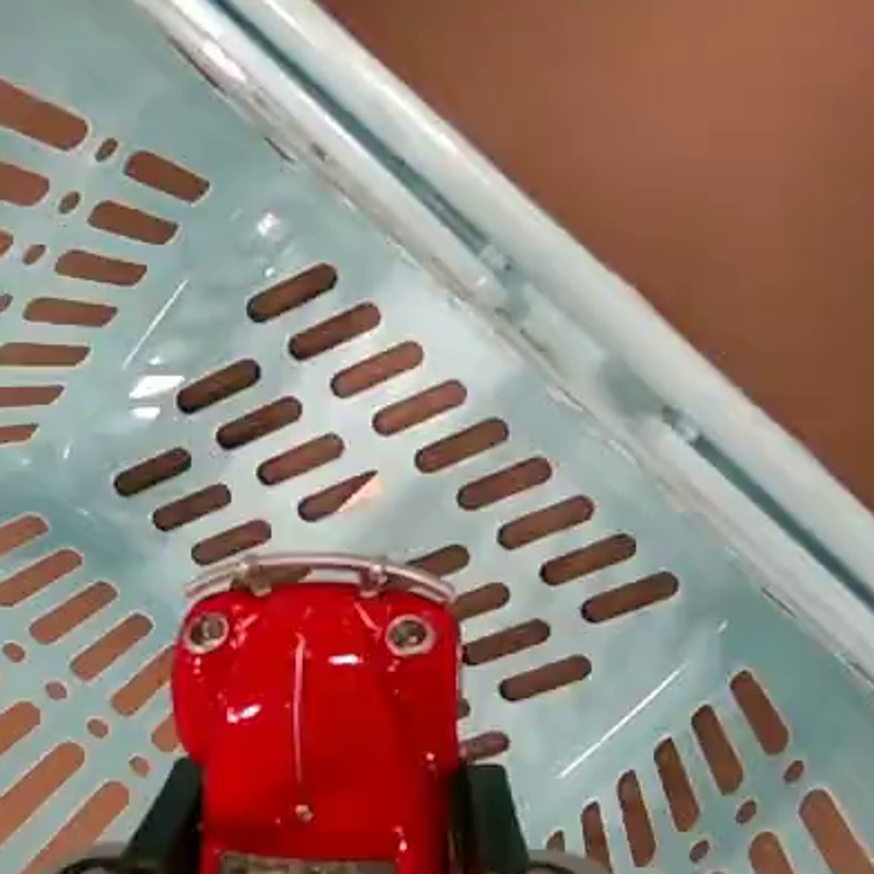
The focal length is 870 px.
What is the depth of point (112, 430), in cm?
34.7
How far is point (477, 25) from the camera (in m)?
0.296
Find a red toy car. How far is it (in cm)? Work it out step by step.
Pixel: (314, 661)
Opposite edges: (204, 804), (446, 798)
Size in pixels = sqrt((446 - 204)^2 + (804 - 798)^2) = 242 px
Real size ≈ 3.7 cm
Distance = focal length * real size / size in pixels = 870 * 3.7 / 242 = 13.3 cm
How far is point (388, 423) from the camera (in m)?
0.332
